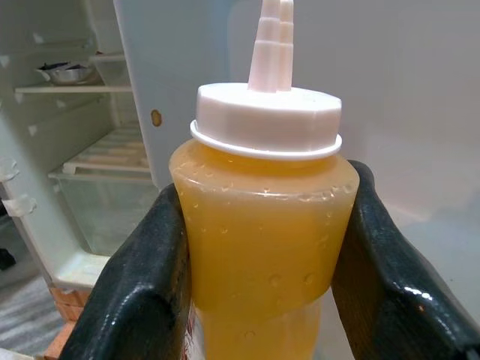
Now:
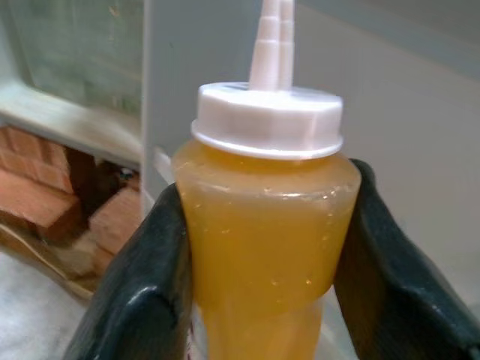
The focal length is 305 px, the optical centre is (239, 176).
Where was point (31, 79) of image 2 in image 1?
[88, 247]
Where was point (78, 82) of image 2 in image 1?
hidden
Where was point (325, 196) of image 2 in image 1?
moved
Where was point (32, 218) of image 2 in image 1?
out of view
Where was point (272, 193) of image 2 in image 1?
moved
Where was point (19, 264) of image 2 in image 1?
out of view
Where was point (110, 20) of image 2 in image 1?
[138, 198]
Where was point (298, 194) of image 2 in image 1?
moved
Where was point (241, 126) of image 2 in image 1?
moved
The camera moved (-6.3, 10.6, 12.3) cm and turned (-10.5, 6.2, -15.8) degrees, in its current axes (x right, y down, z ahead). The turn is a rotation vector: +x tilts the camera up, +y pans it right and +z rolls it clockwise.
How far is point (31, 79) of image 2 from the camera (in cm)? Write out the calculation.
Same point in image 1: (88, 247)
Lens distortion: small
With the camera's turn undone = (88, 247) rotated by (10.5, -6.2, 15.8) degrees = (40, 143)
Shift in y = 143 - 79 = 64 px
Pixels from centre = 143 - 176 = -33 px
Depth = (focal length * move down - pixels from centre * move ahead) / shift = (305 * 10.6 - (-33) * 12.3) / 64 = (3233 - (-405.9)) / 64 = 3638.9 / 64 = 56.9 cm
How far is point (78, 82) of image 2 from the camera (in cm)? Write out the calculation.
Same point in image 1: hidden, so can't triangulate
Estimated depth: about 54.4 cm
